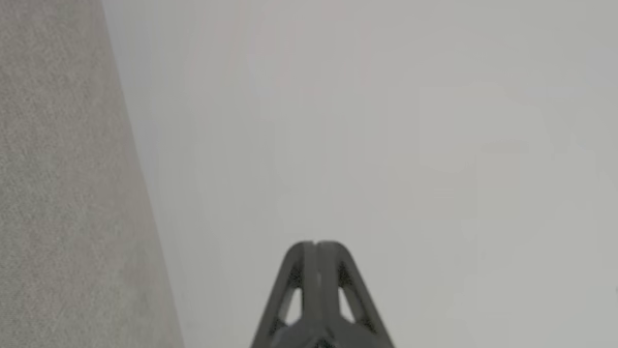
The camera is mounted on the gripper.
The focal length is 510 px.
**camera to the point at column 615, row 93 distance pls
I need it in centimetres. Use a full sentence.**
Seen from the camera, the point at column 615, row 93 lies at a depth of 53.3cm.

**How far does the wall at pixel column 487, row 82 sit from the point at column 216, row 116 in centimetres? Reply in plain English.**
Straight-line distance, the point at column 216, row 116 to the wall at pixel column 487, row 82: 31.0cm.

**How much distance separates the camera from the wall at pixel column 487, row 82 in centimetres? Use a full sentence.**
From the lens, the wall at pixel column 487, row 82 is about 55.0cm away.

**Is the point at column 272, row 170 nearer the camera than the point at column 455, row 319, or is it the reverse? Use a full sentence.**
Of the point at column 272, row 170 and the point at column 455, row 319, the camera is closer to the point at column 272, row 170.

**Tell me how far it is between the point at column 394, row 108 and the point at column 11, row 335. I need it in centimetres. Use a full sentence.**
Measured in 3D, the distance from the point at column 394, row 108 to the point at column 11, row 335 is 45.2cm.

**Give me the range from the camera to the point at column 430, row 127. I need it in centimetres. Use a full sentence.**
Measured from the camera, the point at column 430, row 127 is 58.4cm away.

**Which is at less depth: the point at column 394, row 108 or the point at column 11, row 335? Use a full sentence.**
Between the point at column 394, row 108 and the point at column 11, row 335, the one that comes first in depth is the point at column 11, row 335.

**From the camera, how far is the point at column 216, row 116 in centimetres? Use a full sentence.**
The depth of the point at column 216, row 116 is 60.4cm.

